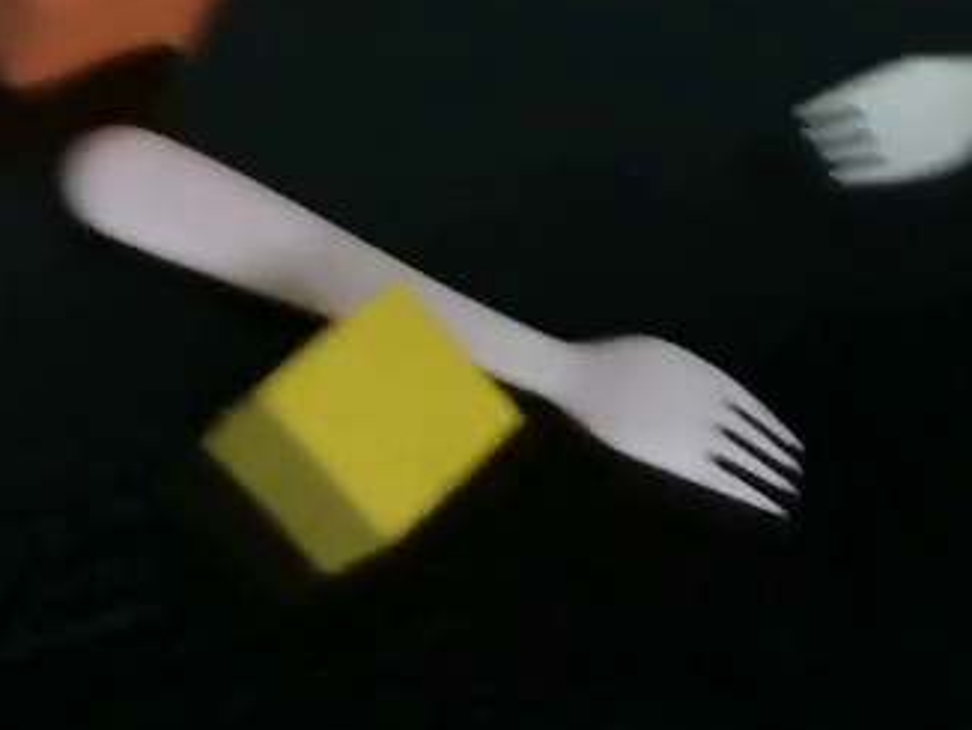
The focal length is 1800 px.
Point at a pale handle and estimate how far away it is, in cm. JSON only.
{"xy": [150, 192], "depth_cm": 34.4}
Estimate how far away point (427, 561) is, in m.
0.350
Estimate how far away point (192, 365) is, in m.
0.343
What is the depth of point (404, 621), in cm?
34.5
